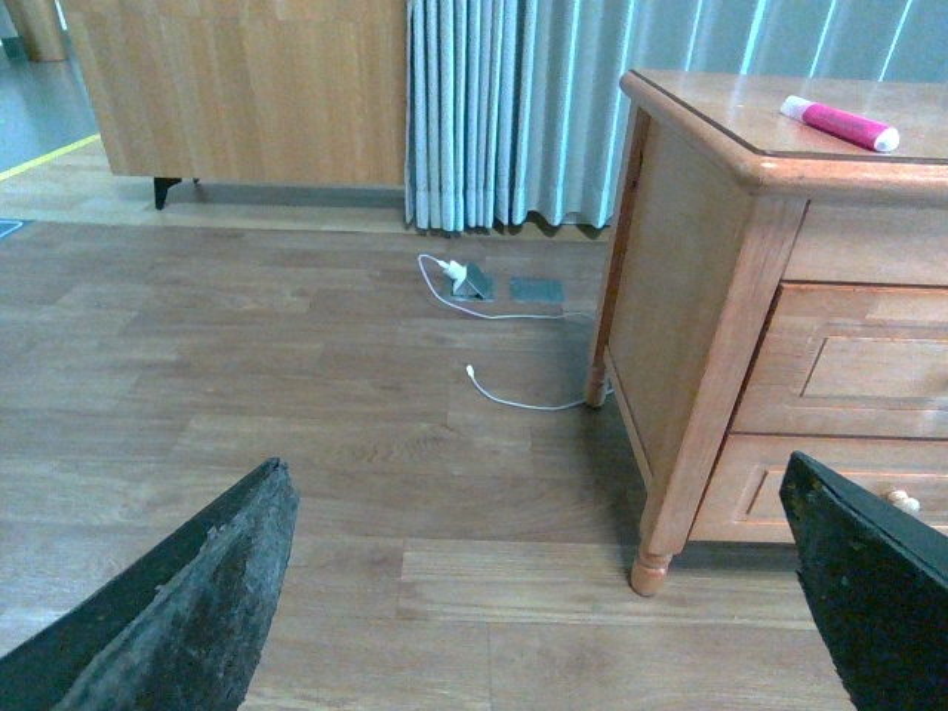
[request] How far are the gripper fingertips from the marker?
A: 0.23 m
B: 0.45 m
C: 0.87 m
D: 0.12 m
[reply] B: 0.45 m
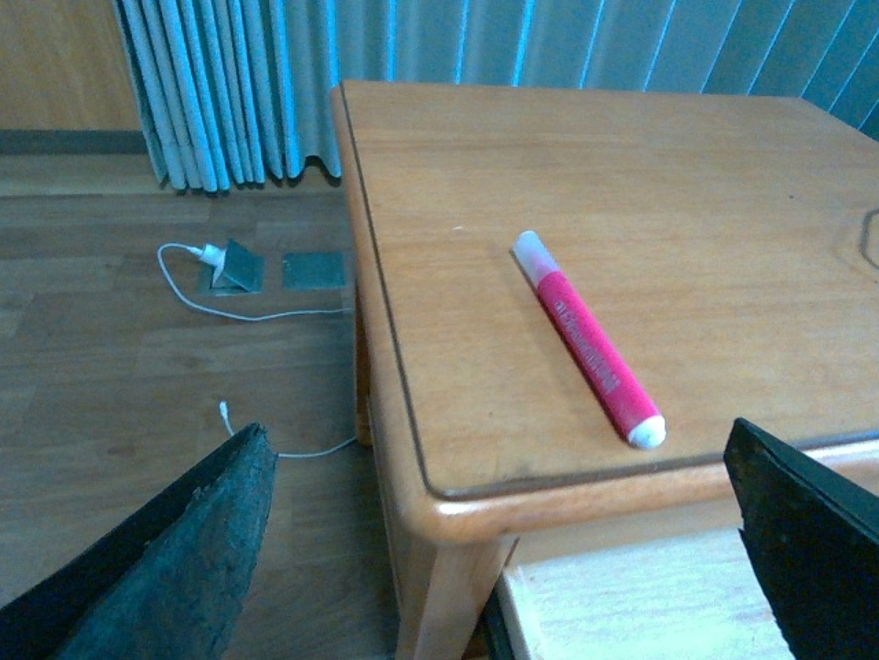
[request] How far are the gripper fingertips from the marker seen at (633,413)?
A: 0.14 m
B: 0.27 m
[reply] A: 0.14 m
